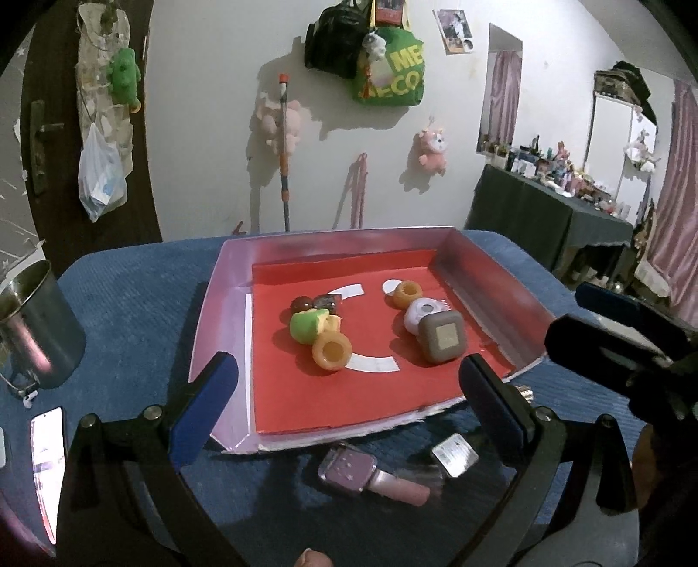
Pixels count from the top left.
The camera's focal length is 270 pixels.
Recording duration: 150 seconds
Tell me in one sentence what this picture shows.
A black gripper reaches over a blue-covered table where a pink tray with a red lining holds several small colourful objects.
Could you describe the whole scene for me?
A table with a blue cover stands in a room, holding a pink, red-lined tray of small objects, with a metal mug and a phone to the left. Bags and soft toys hang on the pale wall behind it. To the right are a cluttered dressing table, a mirror and a pink curtain.
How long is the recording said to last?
150 seconds
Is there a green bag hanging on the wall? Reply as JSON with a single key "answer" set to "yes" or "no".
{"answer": "yes"}
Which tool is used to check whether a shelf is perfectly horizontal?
A spirit level
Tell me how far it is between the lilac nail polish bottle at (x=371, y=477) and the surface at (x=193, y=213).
138.9 cm
